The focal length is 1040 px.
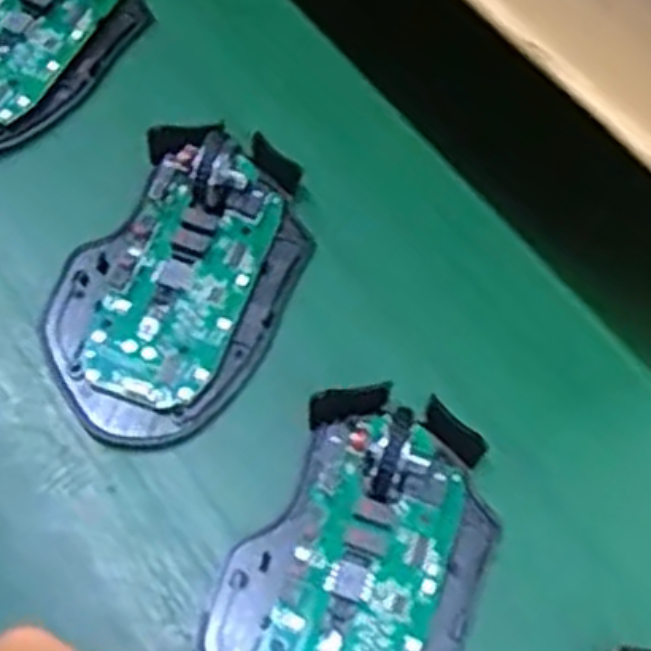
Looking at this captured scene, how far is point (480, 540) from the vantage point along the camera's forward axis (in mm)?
334

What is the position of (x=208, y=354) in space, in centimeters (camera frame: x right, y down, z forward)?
(-3.9, 0.9, 35.0)

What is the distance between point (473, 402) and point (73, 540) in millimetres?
136

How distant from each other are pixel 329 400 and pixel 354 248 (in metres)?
0.063

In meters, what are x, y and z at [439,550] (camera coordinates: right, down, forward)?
(0.035, 0.068, 0.328)

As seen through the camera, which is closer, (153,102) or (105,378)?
(105,378)

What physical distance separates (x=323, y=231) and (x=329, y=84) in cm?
7.4

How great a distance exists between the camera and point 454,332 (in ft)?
1.187

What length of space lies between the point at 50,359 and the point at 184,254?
5.7cm

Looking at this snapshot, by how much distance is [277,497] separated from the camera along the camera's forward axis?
335 millimetres

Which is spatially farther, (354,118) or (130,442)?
(354,118)

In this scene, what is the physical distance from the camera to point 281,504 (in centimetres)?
33.4

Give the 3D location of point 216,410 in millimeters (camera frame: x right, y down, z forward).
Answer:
(-36, 28, 347)

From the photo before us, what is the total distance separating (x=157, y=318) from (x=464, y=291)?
108 millimetres

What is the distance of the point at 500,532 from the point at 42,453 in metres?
0.149

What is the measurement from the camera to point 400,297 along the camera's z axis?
0.366m

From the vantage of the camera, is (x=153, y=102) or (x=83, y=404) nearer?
(x=83, y=404)

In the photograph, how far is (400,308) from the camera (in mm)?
364

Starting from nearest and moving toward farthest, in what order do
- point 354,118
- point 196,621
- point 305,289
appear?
point 196,621, point 305,289, point 354,118

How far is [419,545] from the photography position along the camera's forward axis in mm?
327

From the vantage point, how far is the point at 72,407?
1.127 ft

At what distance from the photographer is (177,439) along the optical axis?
1.128 ft

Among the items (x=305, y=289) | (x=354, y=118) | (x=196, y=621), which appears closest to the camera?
(x=196, y=621)
